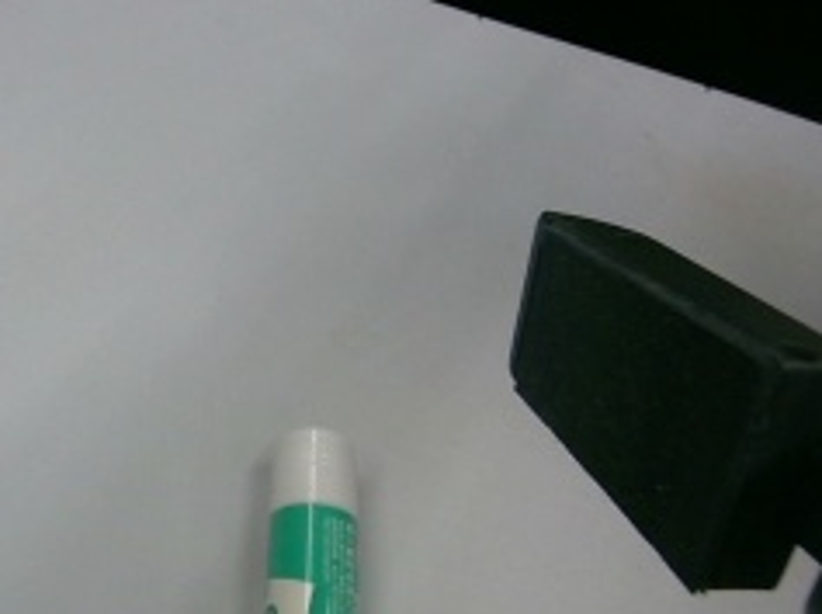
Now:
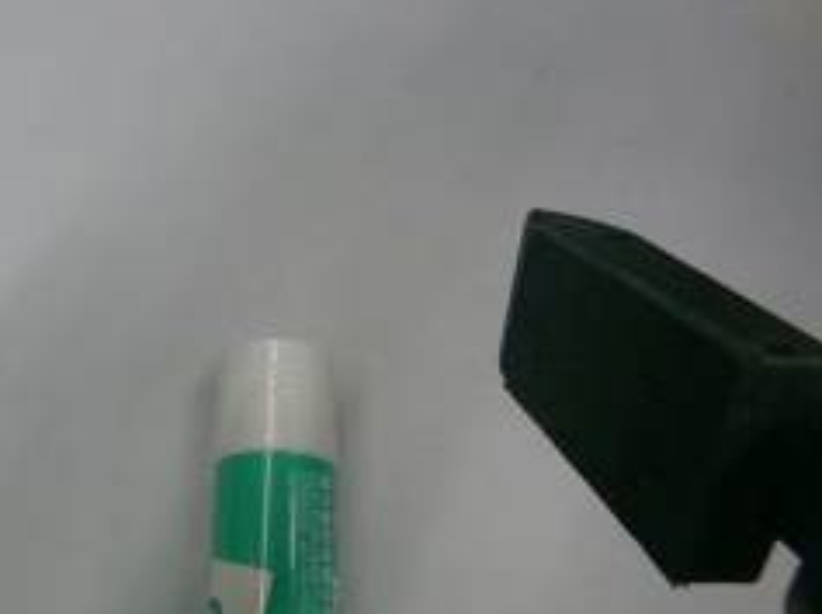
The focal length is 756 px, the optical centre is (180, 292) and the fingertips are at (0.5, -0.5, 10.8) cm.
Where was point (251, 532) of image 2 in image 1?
[298, 558]
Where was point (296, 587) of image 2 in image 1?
[330, 596]
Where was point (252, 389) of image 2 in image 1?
[298, 462]
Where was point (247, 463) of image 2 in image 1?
[295, 511]
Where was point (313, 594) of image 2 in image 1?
[342, 601]
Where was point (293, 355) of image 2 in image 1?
[327, 439]
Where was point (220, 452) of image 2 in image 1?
[274, 506]
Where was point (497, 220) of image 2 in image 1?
[482, 356]
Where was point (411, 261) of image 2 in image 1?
[414, 382]
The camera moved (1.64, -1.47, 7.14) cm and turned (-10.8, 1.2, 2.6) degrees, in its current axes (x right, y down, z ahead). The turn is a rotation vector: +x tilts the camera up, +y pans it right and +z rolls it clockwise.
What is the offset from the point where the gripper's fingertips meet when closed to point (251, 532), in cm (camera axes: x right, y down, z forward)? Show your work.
In image 1: (298, 558)
Lens distortion: small
With the camera's turn undone = (298, 558) rotated by (10.8, -1.2, -2.6) degrees = (285, 401)
Disparity in y = 401 - 532 = -131 px
Pixels from centre = 401 - 292 = 109 px
Depth = (focal length * move down - pixels from centre * move ahead) / disparity = (756 * (-1.47) - 109 * 7.14) / (-131) = (-1111.32 - 778.26) / (-131) = -1889.58 / (-131) = 14.4 cm
Right of the camera = (x - centre x) * depth / focal length = (251 - 180) * 14.4 / 756 = 1.4 cm
Down from the camera = (y - centre y) * depth / focal length = (532 - 292) * 14.4 / 756 = 4.6 cm
From the fingertips = (right, down, depth) - fingertips = (1.4, 4.6, 14.4) - (0.5, -0.5, 10.8) = (0.9, 5.1, 3.6) cm
Is that point where the fingertips would close? no
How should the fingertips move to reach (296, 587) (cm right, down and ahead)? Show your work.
In image 1: (330, 596)
Lens distortion: small
With the camera's turn undone = (330, 596) rotated by (10.8, -1.2, -2.6) degrees = (316, 433)
Disparity in y = 433 - 587 = -154 px
Pixels from centre = 433 - 292 = 141 px
Depth = (focal length * move down - pixels from centre * move ahead) / disparity = (756 * (-1.47) - 141 * 7.14) / (-154) = (-1111.32 - 1006.74) / (-154) = -2118.06 / (-154) = 13.8 cm
Right of the camera = (x - centre x) * depth / focal length = (296 - 180) * 13.8 / 756 = 2.1 cm
Down from the camera = (y - centre y) * depth / focal length = (587 - 292) * 13.8 / 756 = 5.4 cm
From the fingertips = (right, down, depth) - fingertips = (2.1, 5.4, 13.8) - (0.5, -0.5, 10.8) = (1.6, 5.9, 3.0) cm
Is that point where the fingertips would close? no
